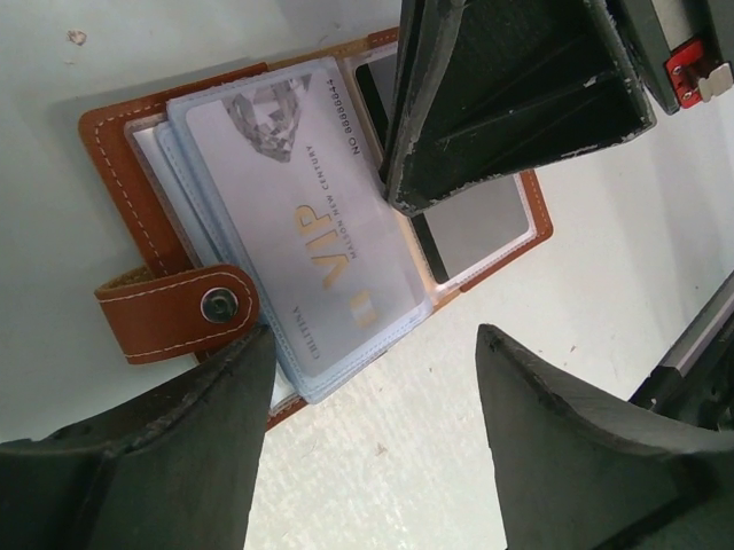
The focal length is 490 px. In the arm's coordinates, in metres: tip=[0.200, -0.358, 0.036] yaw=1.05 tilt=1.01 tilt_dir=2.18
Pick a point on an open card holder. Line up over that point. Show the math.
Open card holder: pixel (120, 172)
Spot straight below the gripper: (349, 330)
Error right in the picture: about -0.066 m
Error up in the picture: about 0.045 m
Picture right, in the arm's axes = (cos(yaw), sin(yaw)) = (cos(1.05), sin(1.05)) = (0.498, 0.867)
Picture up, in the arm's axes = (-sin(yaw), cos(yaw)) = (-0.867, 0.498)
Move = error right * picture right + error up * picture up = -0.066 * (0.498, 0.867) + 0.045 * (-0.867, 0.498) = (-0.072, -0.035) m
Target = tip + move = (0.200, -0.358) + (-0.072, -0.035) = (0.128, -0.393) m
Length of the move = sqrt((-0.072)^2 + (-0.035)^2) = 0.080 m
Lined up before the move (within 0.02 m)? 0.080 >= 0.02, so no
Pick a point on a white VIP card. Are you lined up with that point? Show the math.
White VIP card: pixel (315, 228)
Spot straight below the gripper: (349, 330)
Error right in the picture: about -0.012 m
Error up in the picture: about 0.032 m
Picture right, in the arm's axes = (cos(yaw), sin(yaw)) = (cos(1.05), sin(1.05)) = (0.498, 0.867)
Picture up, in the arm's axes = (-sin(yaw), cos(yaw)) = (-0.867, 0.498)
Move = error right * picture right + error up * picture up = -0.012 * (0.498, 0.867) + 0.032 * (-0.867, 0.498) = (-0.034, 0.006) m
Target = tip + move = (0.200, -0.358) + (-0.034, 0.006) = (0.166, -0.352) m
Length of the move = sqrt((-0.034)^2 + 0.006^2) = 0.035 m
Lined up (within 0.02 m)? 0.035 >= 0.02, so no
